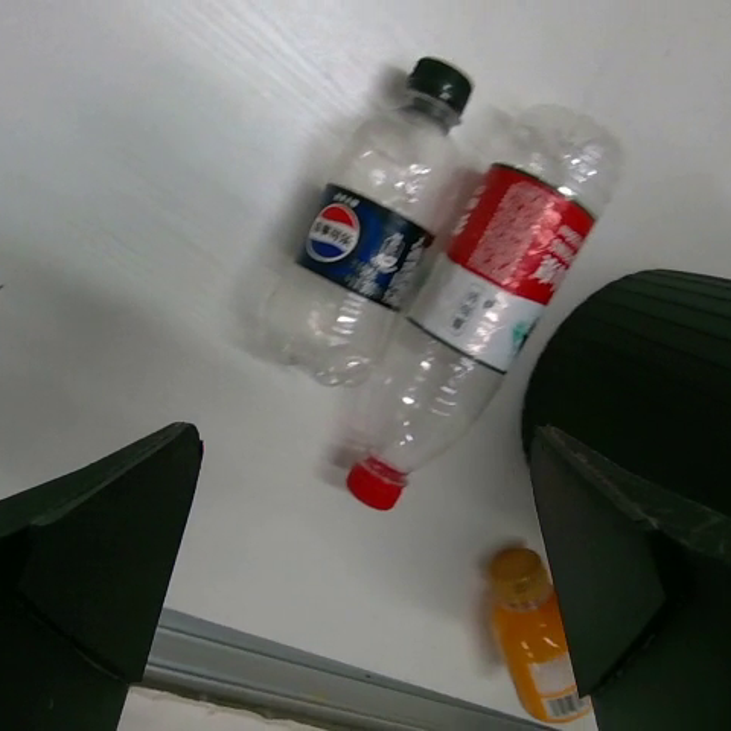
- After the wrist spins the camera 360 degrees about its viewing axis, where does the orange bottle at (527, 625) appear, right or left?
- right
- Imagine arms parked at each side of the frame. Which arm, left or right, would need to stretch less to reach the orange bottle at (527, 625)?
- right
